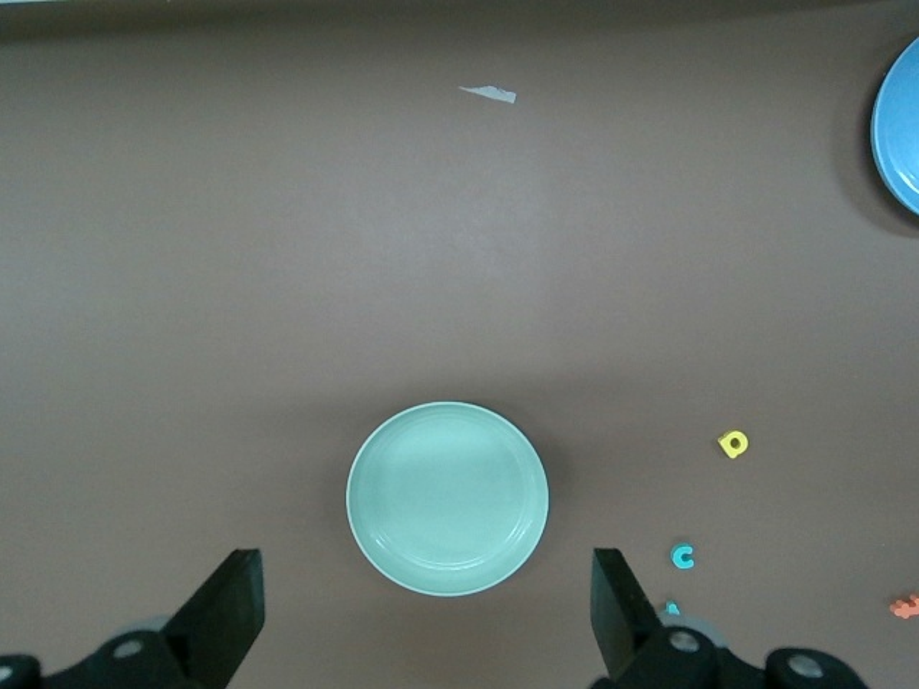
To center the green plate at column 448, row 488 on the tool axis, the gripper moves 0.006 m left and 0.112 m down.
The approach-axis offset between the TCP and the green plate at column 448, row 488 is 0.391 m.
